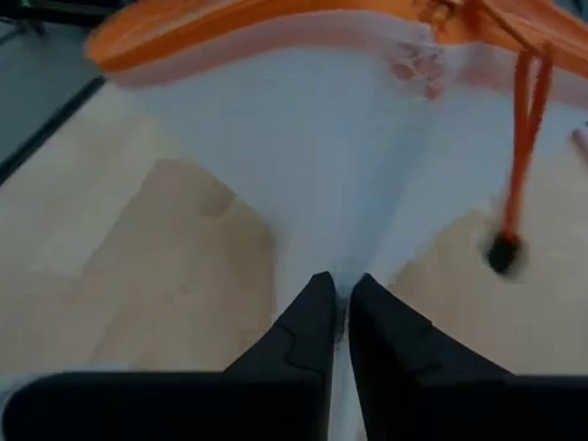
The distance separating the surface at (577, 248) and the surface at (230, 240) is roughly 276 millimeters.
Of the surface at (5, 325) and the surface at (577, 248), the shallower in depth is the surface at (5, 325).
The Euclidean distance from the surface at (219, 255) to the surface at (217, 218) measures 38 millimeters.
The estimated depth of the surface at (583, 214) from the camera is 333 millimeters.
In camera coordinates, the surface at (188, 183) has a depth of 356 millimeters.
